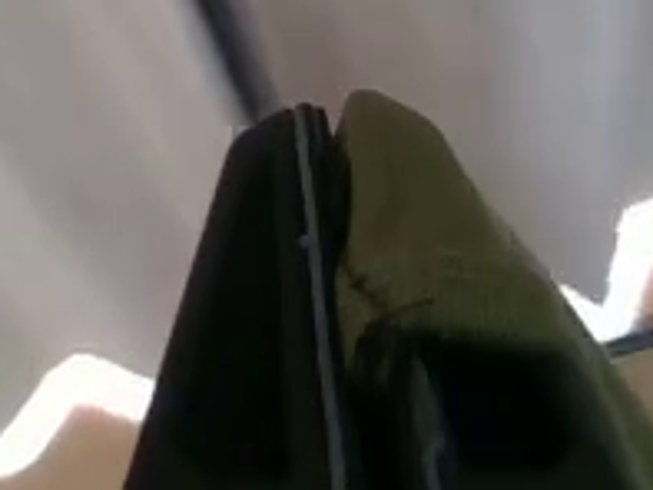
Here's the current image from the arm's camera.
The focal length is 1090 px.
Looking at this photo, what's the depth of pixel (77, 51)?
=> 29.9in
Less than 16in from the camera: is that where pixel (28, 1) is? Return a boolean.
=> false
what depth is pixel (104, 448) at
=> 47.7in
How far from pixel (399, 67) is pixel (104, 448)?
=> 22.8in
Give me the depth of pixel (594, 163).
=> 40.1in
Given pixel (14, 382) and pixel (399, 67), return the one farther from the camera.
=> pixel (14, 382)
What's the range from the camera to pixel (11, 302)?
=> 41.1in
